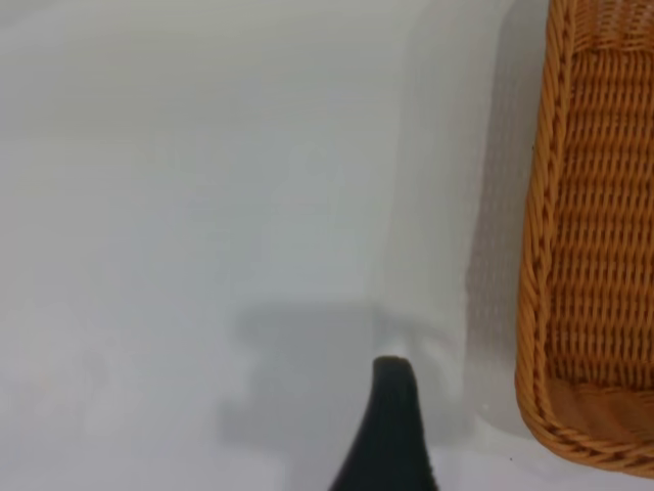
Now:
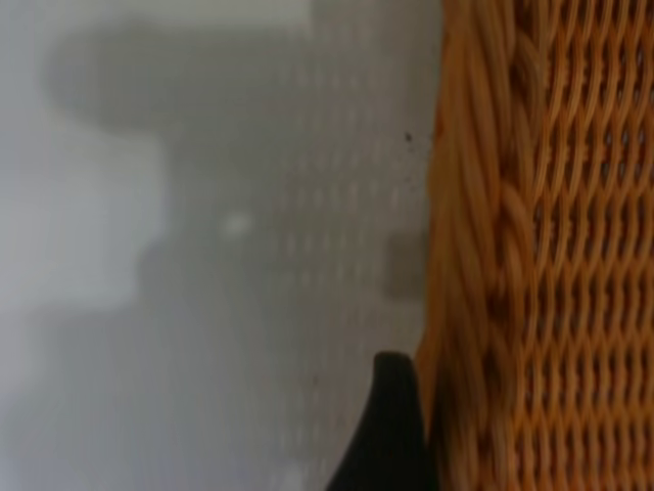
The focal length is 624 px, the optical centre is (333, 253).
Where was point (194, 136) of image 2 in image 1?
[439, 143]
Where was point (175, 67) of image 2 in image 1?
[435, 115]
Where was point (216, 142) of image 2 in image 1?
[448, 147]
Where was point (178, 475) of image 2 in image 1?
[408, 296]
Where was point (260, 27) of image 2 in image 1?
[474, 102]
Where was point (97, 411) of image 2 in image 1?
[377, 257]
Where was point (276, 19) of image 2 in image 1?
[481, 100]
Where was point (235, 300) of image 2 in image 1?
[447, 217]
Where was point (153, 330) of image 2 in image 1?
[408, 224]
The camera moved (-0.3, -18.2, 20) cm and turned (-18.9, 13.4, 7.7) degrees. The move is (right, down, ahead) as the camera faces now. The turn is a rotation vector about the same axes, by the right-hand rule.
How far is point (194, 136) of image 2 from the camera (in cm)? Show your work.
Match in image 1: (439, 143)
Lens distortion: small
With the camera's turn undone = (439, 143) rotated by (18.9, -13.4, -7.7) degrees = (262, -94)
Shift in y = -94 - 136 = -230 px
Pixels from centre = -94 - 253 = -347 px
Depth = (focal length * move down - pixels from centre * move ahead) / shift = (624 * (-18.2) - (-347) * 20) / (-230) = (-11356.8 - (-6940)) / (-230) = -4416.8 / (-230) = 19.2 cm
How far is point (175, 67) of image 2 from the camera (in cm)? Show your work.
Match in image 1: (435, 115)
Lens distortion: small
With the camera's turn undone = (435, 115) rotated by (18.9, -13.4, -7.7) degrees = (254, -130)
Shift in y = -130 - 67 = -197 px
Pixels from centre = -130 - 253 = -383 px
Depth = (focal length * move down - pixels from centre * move ahead) / shift = (624 * (-18.2) - (-383) * 20) / (-197) = (-11356.8 - (-7660)) / (-197) = -3696.8 / (-197) = 18.8 cm
